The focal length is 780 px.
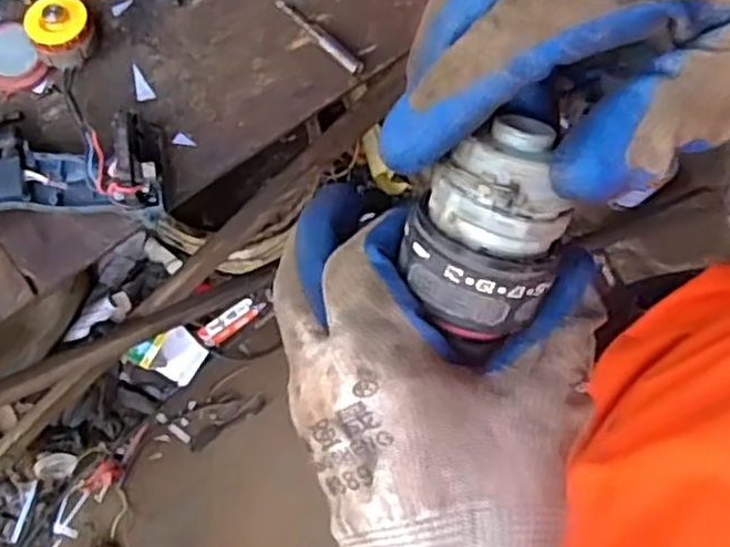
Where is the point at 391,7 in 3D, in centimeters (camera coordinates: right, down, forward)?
(2.1, -21.4, 62.6)

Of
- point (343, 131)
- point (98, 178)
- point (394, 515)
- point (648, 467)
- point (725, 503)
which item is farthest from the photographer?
point (343, 131)

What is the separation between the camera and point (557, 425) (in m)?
0.233

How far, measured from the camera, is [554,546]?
0.734 ft

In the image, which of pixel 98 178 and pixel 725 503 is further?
pixel 98 178

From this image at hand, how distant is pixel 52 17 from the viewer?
21.19 inches

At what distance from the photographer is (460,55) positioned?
0.213 meters

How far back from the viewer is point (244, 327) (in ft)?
4.754

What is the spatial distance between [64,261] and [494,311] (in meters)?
0.408

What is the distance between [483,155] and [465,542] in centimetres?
10.6

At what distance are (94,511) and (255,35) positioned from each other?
104.1 centimetres

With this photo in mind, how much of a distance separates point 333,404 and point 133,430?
124.8cm

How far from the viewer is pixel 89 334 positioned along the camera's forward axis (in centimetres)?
130.0

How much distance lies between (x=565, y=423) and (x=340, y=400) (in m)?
0.067

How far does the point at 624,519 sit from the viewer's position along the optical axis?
0.349 meters

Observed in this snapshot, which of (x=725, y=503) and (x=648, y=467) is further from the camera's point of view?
(x=648, y=467)

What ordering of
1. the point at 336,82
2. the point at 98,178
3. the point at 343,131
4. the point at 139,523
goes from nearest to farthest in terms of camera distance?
the point at 98,178
the point at 336,82
the point at 343,131
the point at 139,523

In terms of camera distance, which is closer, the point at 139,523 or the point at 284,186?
the point at 284,186

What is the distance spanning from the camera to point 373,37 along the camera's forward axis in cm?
62.0

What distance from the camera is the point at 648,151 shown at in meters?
0.217

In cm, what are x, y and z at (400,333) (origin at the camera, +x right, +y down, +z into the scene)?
(1.0, 1.7, 22.7)

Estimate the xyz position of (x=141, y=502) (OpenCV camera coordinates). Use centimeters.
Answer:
(-39.7, 40.6, 137.4)

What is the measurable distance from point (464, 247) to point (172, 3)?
0.460 m
